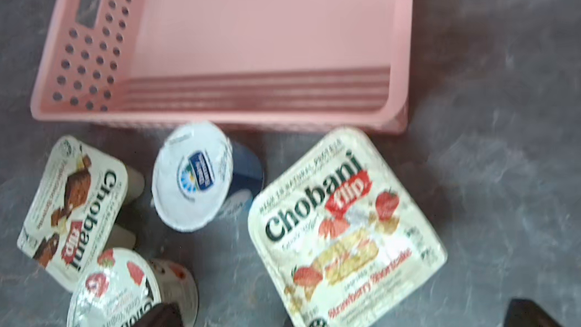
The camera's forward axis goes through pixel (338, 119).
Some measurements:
Can you work out the 3D position of the rectangular strawberry Chobani yogurt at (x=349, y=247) relative to the camera? Please use x right, y down, z forward and give the numbers in centimetres.

[0.9, 8.4, 24.7]

